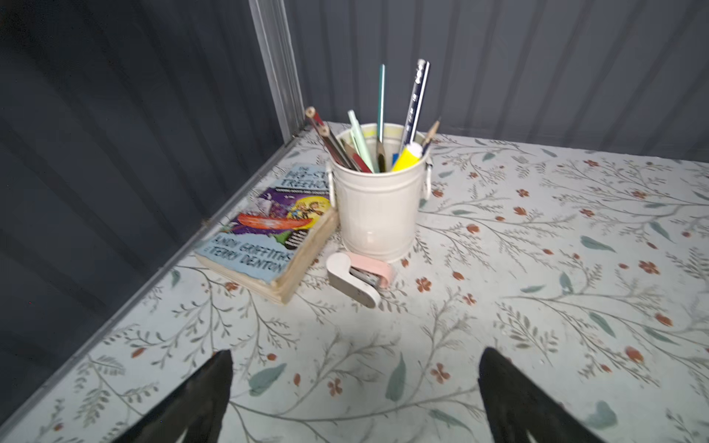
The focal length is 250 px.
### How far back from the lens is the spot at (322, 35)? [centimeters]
47.3 centimeters

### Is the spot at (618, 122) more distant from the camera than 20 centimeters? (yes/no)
yes

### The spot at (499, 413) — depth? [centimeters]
8.2 centimeters

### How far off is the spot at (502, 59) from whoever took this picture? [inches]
16.0 inches

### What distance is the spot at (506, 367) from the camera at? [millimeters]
81 millimeters

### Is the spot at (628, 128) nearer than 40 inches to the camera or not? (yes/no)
yes

